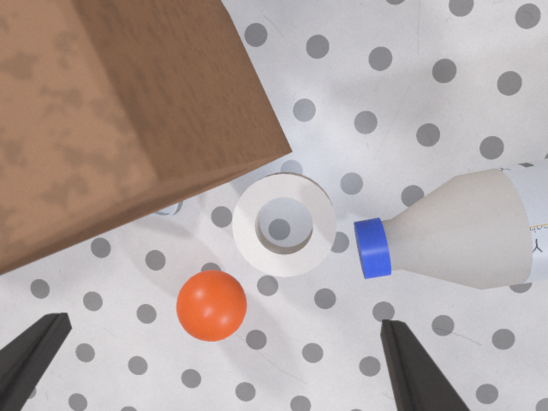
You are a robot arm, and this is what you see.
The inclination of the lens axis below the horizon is 81 degrees.
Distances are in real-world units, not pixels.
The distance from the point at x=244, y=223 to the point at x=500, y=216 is 12.6 cm.
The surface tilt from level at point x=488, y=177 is 69 degrees.
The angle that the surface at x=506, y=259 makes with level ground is 16 degrees.
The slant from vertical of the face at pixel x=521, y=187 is 44 degrees.
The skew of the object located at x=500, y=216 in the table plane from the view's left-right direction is 11 degrees.
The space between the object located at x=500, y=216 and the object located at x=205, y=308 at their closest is 6.7 cm.
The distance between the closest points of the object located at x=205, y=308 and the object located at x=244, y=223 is 1.3 cm.
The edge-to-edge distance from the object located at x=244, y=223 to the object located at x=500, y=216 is 0.9 cm.
